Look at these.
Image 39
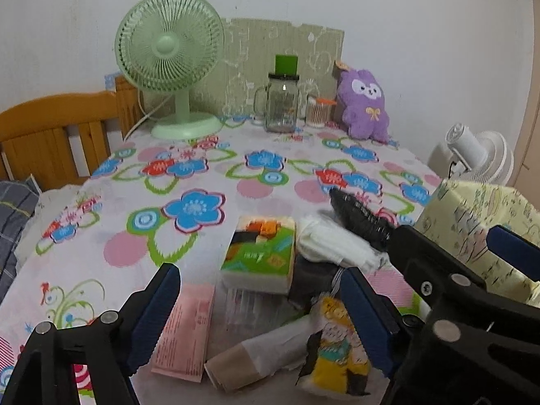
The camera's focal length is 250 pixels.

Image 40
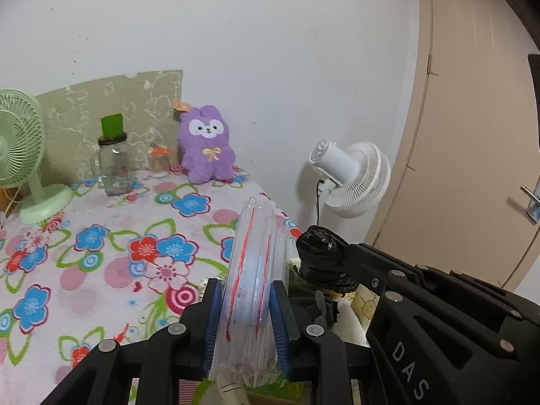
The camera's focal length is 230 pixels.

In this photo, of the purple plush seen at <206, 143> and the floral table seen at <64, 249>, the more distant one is the purple plush.
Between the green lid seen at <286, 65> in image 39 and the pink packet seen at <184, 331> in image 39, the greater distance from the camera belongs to the green lid.
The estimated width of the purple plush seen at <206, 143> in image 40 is 13 cm.
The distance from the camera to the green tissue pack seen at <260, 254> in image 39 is 20 cm.
